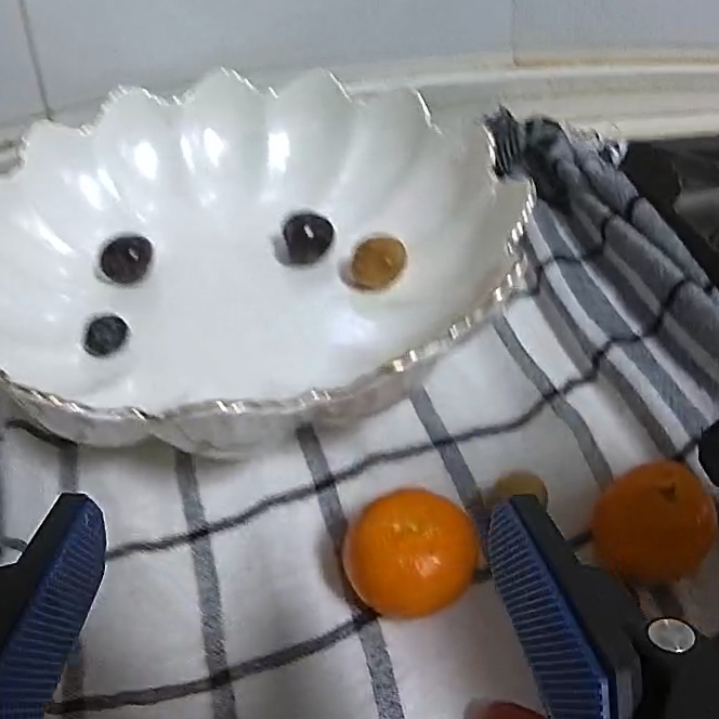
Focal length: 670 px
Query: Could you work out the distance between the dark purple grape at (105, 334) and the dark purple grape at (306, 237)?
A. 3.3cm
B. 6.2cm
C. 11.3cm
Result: C. 11.3cm
